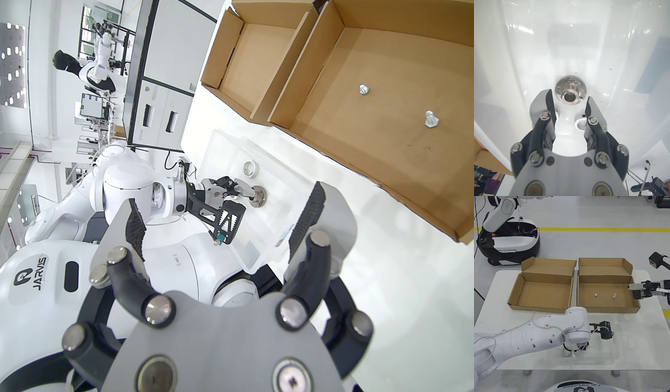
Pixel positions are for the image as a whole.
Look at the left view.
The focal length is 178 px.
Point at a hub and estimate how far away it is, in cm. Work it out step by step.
Position in the image: (260, 196)
Edge pixels: (257, 207), (260, 186)
Size in the image = sqrt((260 - 257)^2 + (207 - 186)^2) = 21 px
Physical size ≈ 5.3 cm
Depth = focal length * physical size / size in the image = 178 * 5.3 / 21 = 44.9 cm
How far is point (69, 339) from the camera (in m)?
0.055
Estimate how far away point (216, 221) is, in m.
0.292
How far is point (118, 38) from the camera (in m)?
2.780
